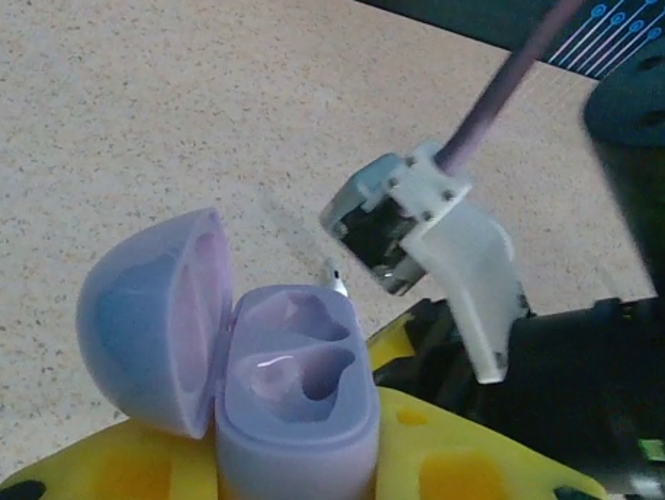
**Find the distance between the point at column 58, row 462 and the camera.**
6.6 cm

**How far is the charging case at column 296, row 410 from me, looking through this camera?**
7.0 cm

**Distance from camera to the point at column 257, row 191: does it exceed 66 cm? True or false?**
false

**How much farther from the camera is the point at column 37, row 26 than the point at column 294, row 407?**
31.7 cm

**does the camera sit more than 5.7 cm from the point at column 629, row 135
True or false?**
true

**Need to know if the point at column 302, row 41 is further from the camera than the point at column 92, row 413. True or false?**
true

